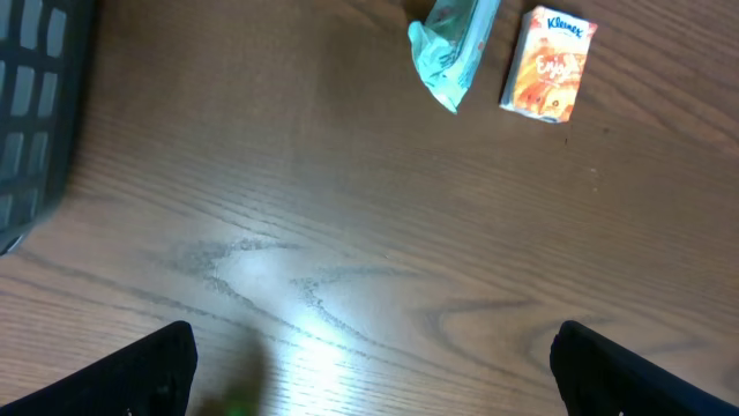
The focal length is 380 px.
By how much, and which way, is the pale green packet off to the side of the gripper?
Right 5.5cm.
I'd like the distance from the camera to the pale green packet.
About 26.4cm.
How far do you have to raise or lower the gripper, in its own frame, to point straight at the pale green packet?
Up 6.4cm.
